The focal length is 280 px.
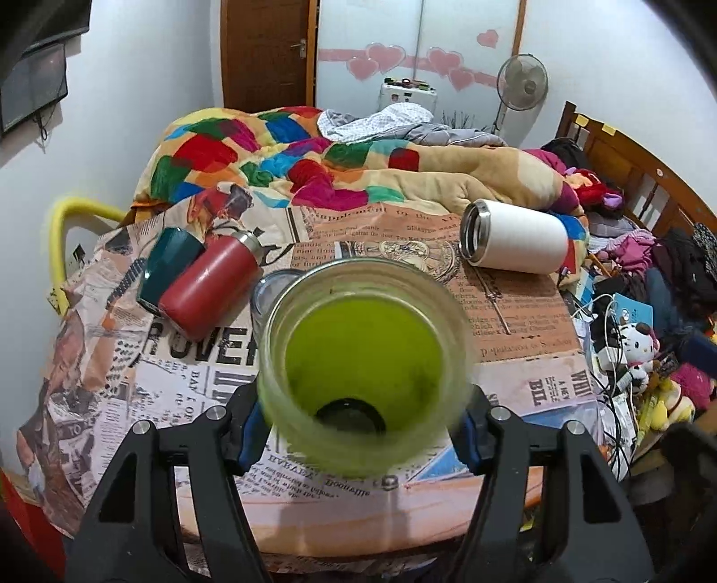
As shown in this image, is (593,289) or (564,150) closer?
(593,289)

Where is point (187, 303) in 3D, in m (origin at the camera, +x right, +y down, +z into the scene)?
(-0.155, 0.013, 0.215)

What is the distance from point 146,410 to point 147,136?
1.811 metres

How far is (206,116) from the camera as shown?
66.2 cm

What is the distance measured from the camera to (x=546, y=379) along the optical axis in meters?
0.235

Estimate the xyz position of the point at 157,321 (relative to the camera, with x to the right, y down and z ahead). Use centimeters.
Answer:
(-23.5, 3.8, 25.6)

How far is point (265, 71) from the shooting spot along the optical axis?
1.832m

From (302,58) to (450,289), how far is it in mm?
2601

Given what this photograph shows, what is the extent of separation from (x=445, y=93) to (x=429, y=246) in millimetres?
1970

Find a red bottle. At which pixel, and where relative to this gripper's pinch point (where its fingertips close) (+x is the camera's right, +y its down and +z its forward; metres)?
(210,283), offset (-0.141, -0.040, 0.104)

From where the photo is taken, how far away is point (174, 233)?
0.814ft

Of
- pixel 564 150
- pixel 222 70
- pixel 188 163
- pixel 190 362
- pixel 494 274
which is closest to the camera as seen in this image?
pixel 190 362

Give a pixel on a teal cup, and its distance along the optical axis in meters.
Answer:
(165, 265), 0.234 meters

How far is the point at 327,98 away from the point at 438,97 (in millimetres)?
827

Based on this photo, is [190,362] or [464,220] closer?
[190,362]

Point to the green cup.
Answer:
(363,368)

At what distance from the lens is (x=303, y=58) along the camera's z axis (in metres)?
1.773

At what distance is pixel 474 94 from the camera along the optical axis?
1.588m

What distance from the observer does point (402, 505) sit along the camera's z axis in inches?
6.48

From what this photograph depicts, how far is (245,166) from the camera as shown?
0.624 metres
